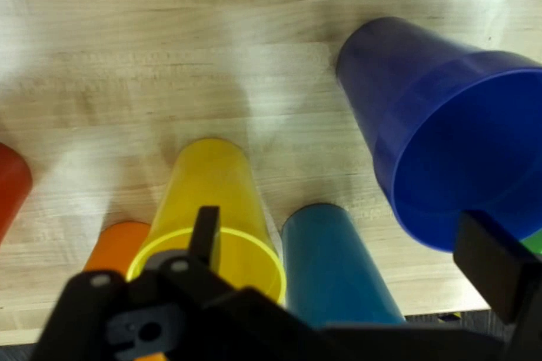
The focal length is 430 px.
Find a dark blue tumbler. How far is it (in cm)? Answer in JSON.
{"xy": [481, 123], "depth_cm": 23.6}
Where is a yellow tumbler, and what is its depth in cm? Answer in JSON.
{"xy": [211, 180], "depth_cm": 26.3}
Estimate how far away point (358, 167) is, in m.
0.353
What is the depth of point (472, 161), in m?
0.235
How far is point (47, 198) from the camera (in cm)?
34.7
